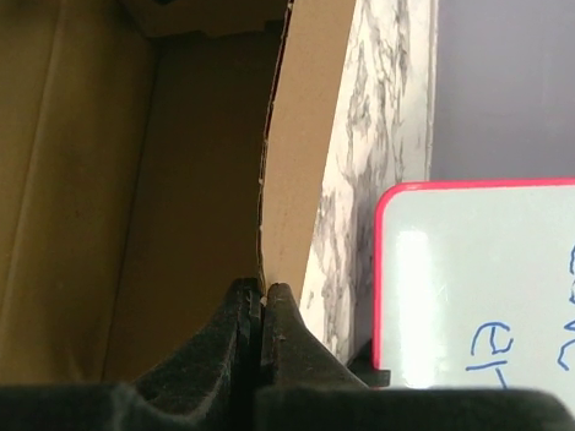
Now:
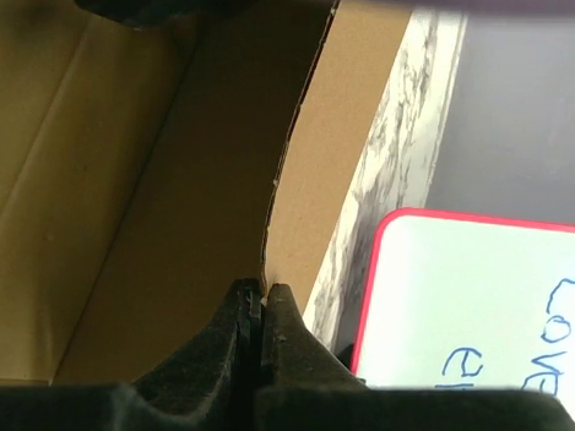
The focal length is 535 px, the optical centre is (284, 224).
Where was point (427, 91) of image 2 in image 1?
[407, 67]
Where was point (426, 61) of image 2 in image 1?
[400, 37]
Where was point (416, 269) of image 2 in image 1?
[424, 247]
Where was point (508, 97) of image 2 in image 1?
[493, 64]
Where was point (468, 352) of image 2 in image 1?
[495, 326]
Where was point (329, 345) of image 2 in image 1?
[346, 338]
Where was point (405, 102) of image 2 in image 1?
[385, 79]
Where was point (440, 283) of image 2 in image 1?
[452, 257]
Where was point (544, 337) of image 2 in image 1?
[574, 300]
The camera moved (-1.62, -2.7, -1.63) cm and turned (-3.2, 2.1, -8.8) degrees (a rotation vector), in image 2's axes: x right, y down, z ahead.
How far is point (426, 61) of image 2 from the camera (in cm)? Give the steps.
In image 1: (400, 37)
Lens distortion: small
Corrected for the turn = (400, 37) rotated by (3.2, -2.1, 8.8) degrees = (412, 23)
Shift in y = 23 − 61 = -38 px
Pixels from centre = 23 − 224 = -201 px
Depth = (focal length × move down − pixels from centre × move ahead) ÷ shift = (535 × (-2.7) − (-201) × (-1.63)) ÷ (-38) = (-1444.5 − 327.63) ÷ (-38) = -1772.13 ÷ (-38) = 46.6 cm
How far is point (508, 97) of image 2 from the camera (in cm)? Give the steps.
In image 1: (493, 64)
Lens distortion: small
Corrected for the turn = (493, 64) rotated by (3.2, -2.1, 8.8) degrees = (498, 66)
Shift in y = 66 − 97 = -31 px
Pixels from centre = 66 − 224 = -158 px
Depth = (focal length × move down − pixels from centre × move ahead) ÷ shift = (535 × (-2.7) − (-158) × (-1.63)) ÷ (-31) = (-1444.5 − 257.54) ÷ (-31) = -1702.04 ÷ (-31) = 54.9 cm
